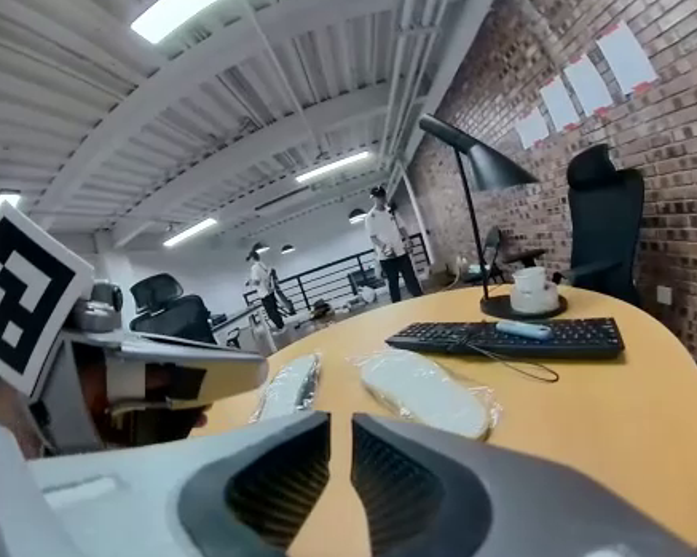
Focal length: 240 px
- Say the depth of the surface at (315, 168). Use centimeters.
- About 356.3 cm
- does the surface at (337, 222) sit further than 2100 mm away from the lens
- Yes
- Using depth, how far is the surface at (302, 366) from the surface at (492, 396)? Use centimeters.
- About 39.5 cm
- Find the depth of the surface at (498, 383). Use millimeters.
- About 305 mm
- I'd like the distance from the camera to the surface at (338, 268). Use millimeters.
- About 5021 mm
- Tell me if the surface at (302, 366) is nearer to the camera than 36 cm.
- No
